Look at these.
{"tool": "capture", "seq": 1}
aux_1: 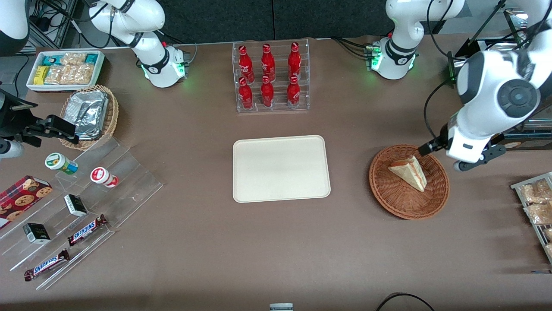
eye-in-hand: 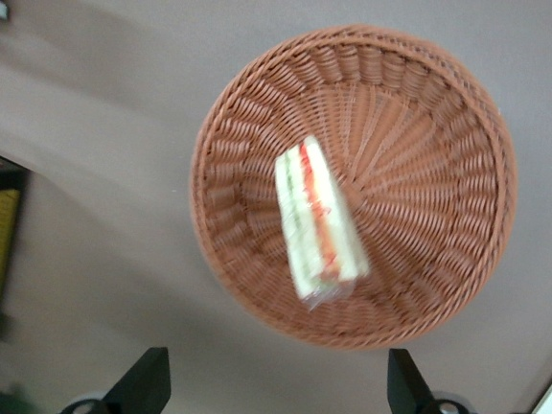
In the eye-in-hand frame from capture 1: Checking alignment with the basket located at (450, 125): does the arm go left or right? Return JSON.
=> {"value": "right"}
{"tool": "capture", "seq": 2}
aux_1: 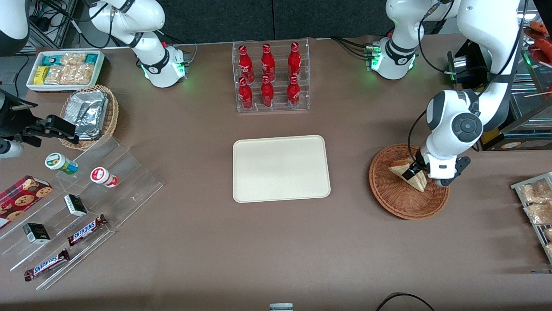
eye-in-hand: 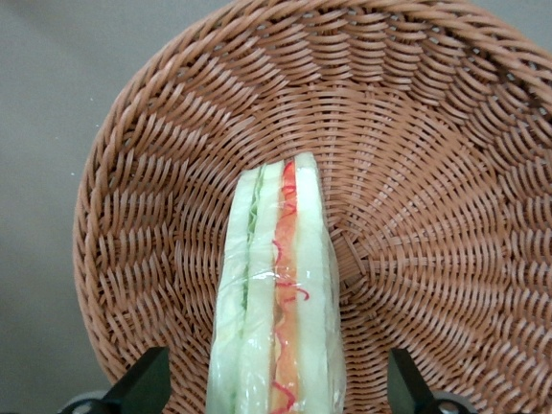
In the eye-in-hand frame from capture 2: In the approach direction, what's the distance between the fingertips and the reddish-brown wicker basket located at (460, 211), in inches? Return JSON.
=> {"value_in": 2.8}
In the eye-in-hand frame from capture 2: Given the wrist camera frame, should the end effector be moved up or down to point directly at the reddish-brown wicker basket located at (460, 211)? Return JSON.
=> {"value": "up"}
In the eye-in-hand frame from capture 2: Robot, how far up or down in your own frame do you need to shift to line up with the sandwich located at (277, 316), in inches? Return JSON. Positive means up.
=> {"up_in": 0.8}
